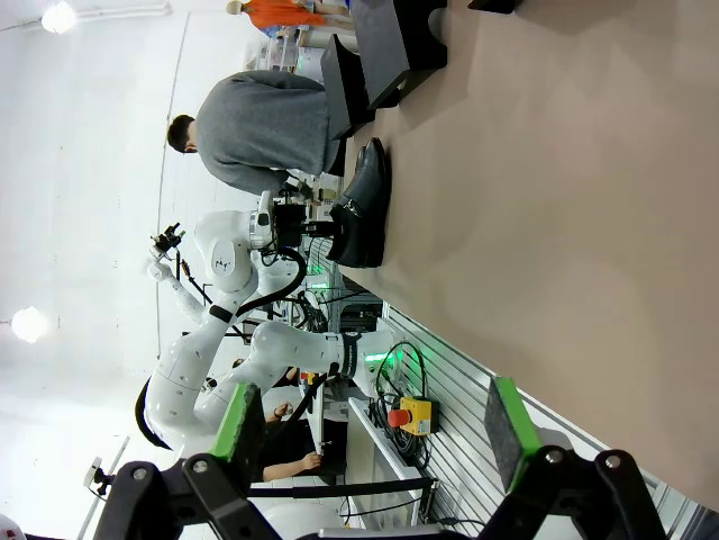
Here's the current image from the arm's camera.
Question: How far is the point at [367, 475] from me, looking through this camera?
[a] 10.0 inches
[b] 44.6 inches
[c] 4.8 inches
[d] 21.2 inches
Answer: b

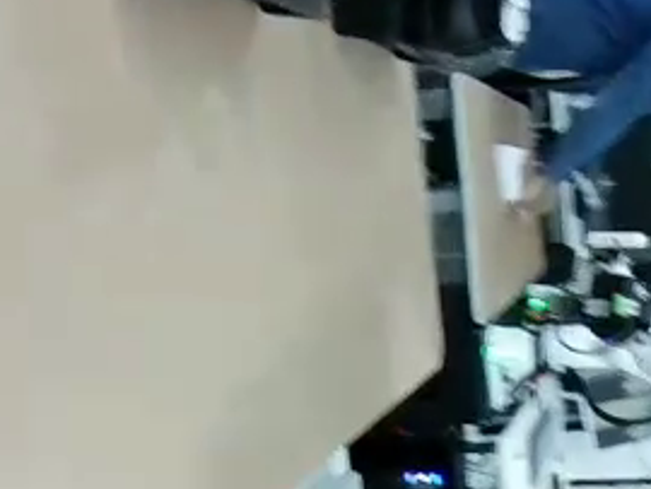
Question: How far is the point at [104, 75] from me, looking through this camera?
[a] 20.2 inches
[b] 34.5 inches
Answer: a

